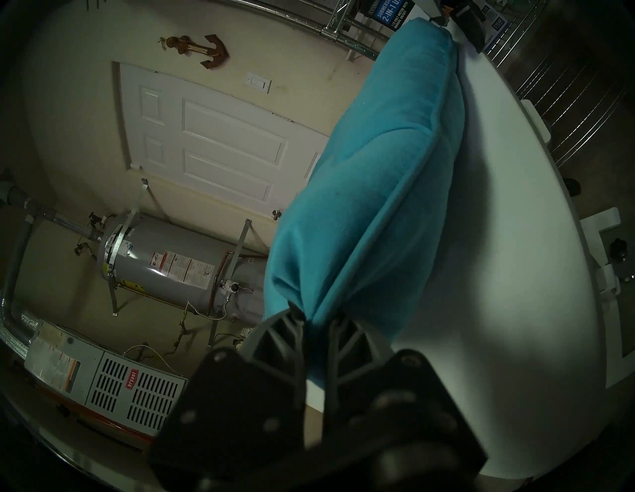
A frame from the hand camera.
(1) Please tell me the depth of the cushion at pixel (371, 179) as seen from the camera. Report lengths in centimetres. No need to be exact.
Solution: 13 centimetres
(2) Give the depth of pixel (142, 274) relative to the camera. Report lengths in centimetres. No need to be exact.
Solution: 163 centimetres
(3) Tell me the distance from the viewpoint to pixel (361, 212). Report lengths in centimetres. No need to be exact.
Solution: 13 centimetres
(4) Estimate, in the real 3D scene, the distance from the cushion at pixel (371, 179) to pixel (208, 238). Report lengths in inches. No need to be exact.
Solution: 81 inches
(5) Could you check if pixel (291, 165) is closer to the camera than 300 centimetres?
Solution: yes
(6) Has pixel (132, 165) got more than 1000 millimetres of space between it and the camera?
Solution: yes
